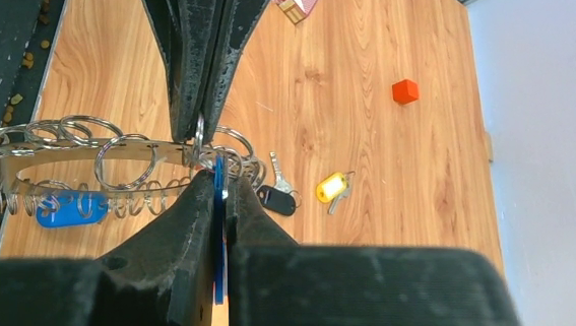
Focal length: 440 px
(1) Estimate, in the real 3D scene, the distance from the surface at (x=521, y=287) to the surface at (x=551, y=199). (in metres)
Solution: roughly 0.142m
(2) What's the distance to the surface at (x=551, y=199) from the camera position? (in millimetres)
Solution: Its depth is about 713mm.
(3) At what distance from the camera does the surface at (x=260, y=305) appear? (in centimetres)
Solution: Its depth is about 3.3cm.
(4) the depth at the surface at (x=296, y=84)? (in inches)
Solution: That's 19.5in.
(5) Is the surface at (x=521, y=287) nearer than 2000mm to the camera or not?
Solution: yes
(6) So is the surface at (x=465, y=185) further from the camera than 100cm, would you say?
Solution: no
